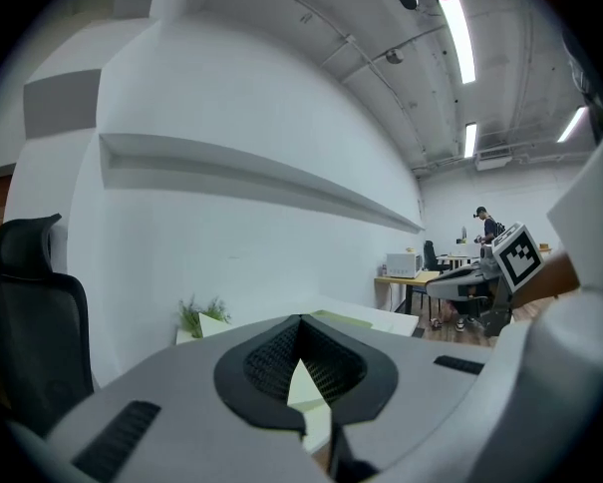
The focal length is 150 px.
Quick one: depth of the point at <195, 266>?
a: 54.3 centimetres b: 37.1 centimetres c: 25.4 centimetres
a

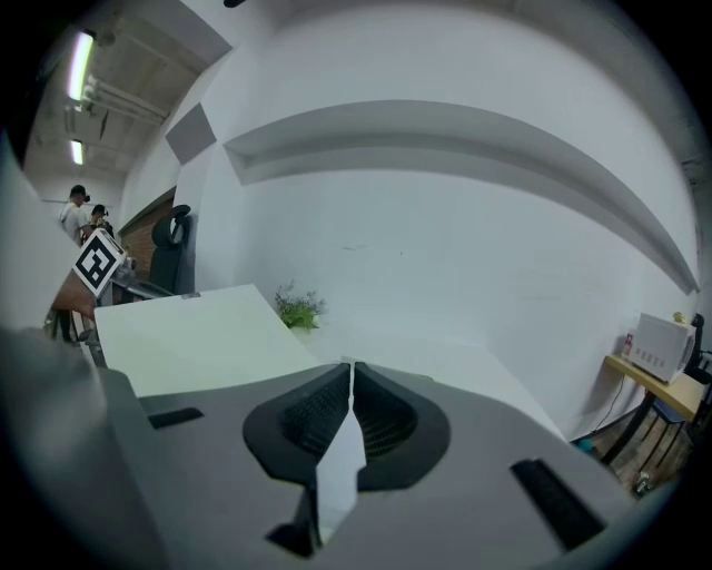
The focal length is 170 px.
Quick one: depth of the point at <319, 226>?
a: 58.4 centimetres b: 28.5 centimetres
a

